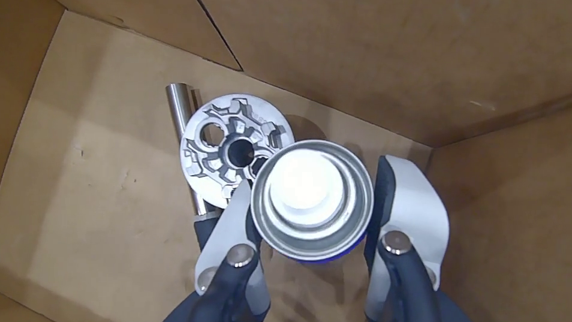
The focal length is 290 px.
(1) gripper aperture needed for the spray can? Give it in inches.
Solution: 1.6 in
